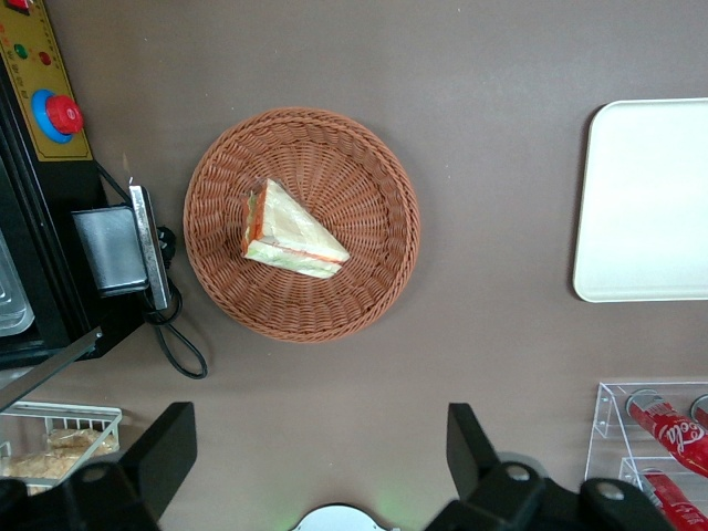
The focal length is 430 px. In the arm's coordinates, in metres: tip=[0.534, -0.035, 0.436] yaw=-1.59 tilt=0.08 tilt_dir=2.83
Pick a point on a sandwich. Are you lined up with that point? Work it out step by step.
Sandwich: at (283, 237)
Where the gripper would land: (353, 235)
Error right in the picture: about -0.072 m
Error up in the picture: about 0.015 m
Picture right, in the arm's axes = (cos(yaw), sin(yaw)) = (cos(-1.59), sin(-1.59)) = (-0.019, -1.000)
Picture up, in the arm's axes = (-sin(yaw), cos(yaw)) = (1.000, -0.019)
Move = error right * picture right + error up * picture up = -0.072 * (-0.019, -1.000) + 0.015 * (1.000, -0.019) = (0.016, 0.072) m
Target = tip + move = (0.534, -0.035) + (0.016, 0.072) = (0.550, 0.037) m
Length of the move = sqrt(0.016^2 + 0.072^2) = 0.074 m
Lined up (within 0.02 m)? 0.074 >= 0.02, so no
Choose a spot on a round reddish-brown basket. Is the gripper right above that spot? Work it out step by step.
Round reddish-brown basket: at (325, 157)
Where the gripper would land: (353, 235)
Error right in the picture: about -0.033 m
Error up in the picture: about 0.100 m
Picture right, in the arm's axes = (cos(yaw), sin(yaw)) = (cos(-1.59), sin(-1.59)) = (-0.019, -1.000)
Picture up, in the arm's axes = (-sin(yaw), cos(yaw)) = (1.000, -0.019)
Move = error right * picture right + error up * picture up = -0.033 * (-0.019, -1.000) + 0.100 * (1.000, -0.019) = (0.101, 0.031) m
Target = tip + move = (0.534, -0.035) + (0.101, 0.031) = (0.635, -0.004) m
Length of the move = sqrt(0.101^2 + 0.031^2) = 0.106 m
Lined up (within 0.02 m)? 0.106 >= 0.02, so no
